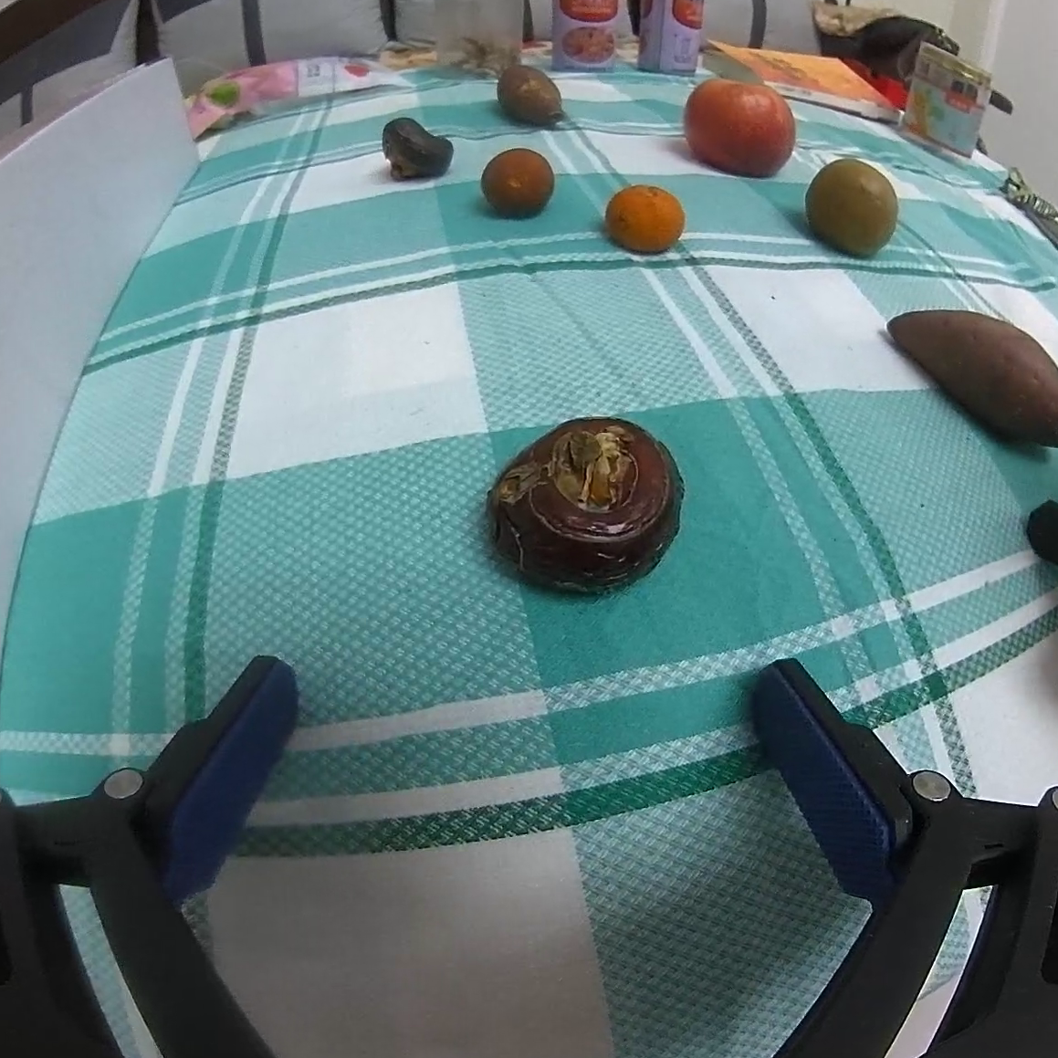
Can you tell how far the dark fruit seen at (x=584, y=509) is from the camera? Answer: 4.5 in
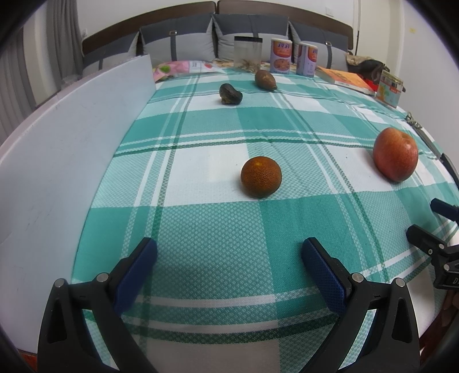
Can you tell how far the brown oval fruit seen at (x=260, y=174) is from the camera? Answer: 4.9 in
